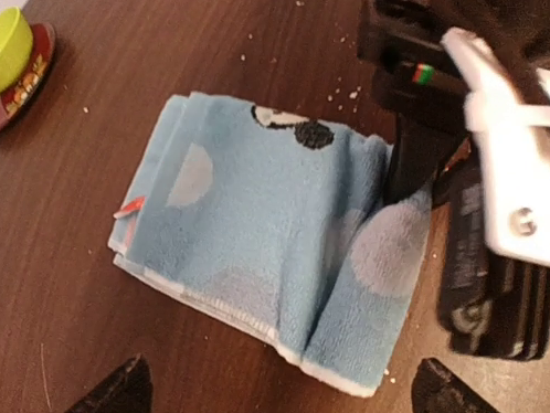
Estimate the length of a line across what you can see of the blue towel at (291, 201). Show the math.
Actual span: about 12.7 cm
Endpoints: (235, 326), (327, 123)
Apparent span = sqrt((327 - 235)^2 + (326 - 123)^2) = 223 px
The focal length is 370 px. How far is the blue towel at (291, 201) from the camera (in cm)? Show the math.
Depth = focal length * actual span / apparent span = 370 * 12.7 / 223 = 21.1 cm
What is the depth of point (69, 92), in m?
0.315
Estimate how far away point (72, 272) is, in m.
0.247
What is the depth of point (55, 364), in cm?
22.6
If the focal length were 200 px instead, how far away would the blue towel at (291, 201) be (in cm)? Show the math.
Depth = focal length * actual span / apparent span = 200 * 12.7 / 223 = 11.4 cm
